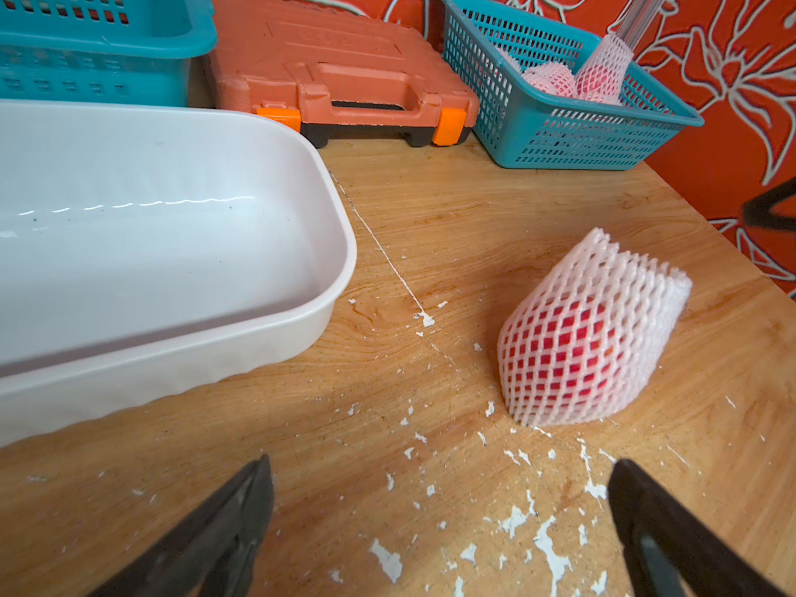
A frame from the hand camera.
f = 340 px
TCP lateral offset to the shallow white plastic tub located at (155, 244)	left by 190mm
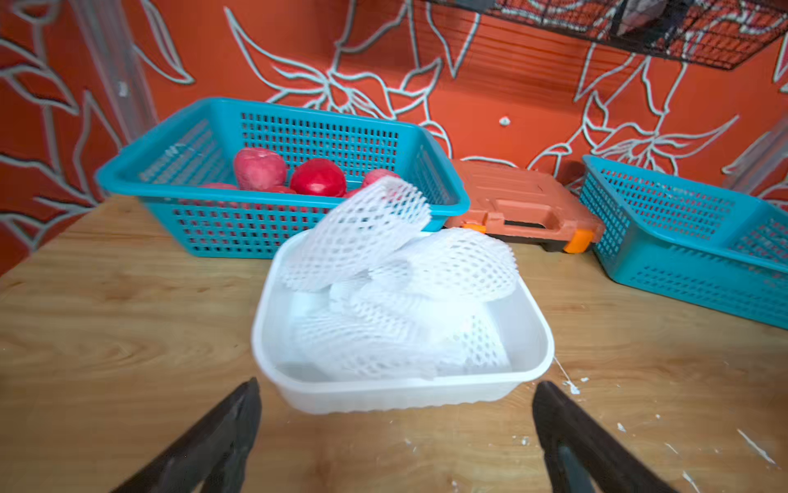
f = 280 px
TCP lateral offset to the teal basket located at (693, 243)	right by 354mm
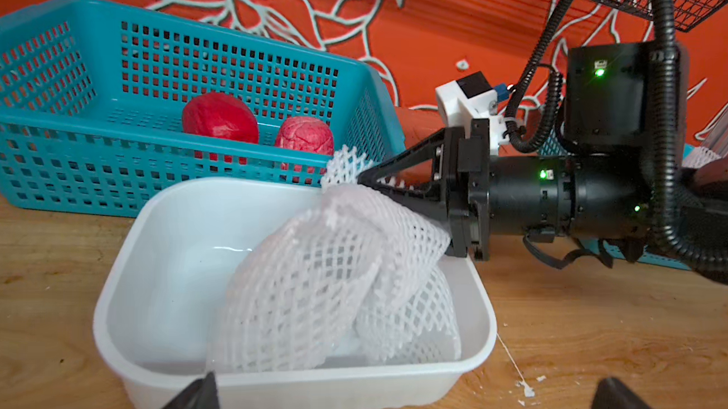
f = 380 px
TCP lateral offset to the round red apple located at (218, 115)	left by 186mm
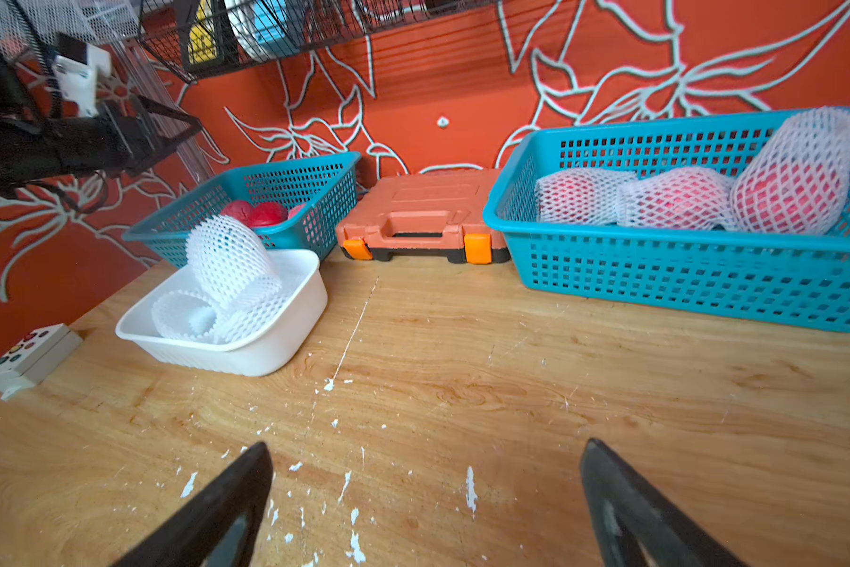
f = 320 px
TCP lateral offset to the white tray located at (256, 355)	left by 189mm
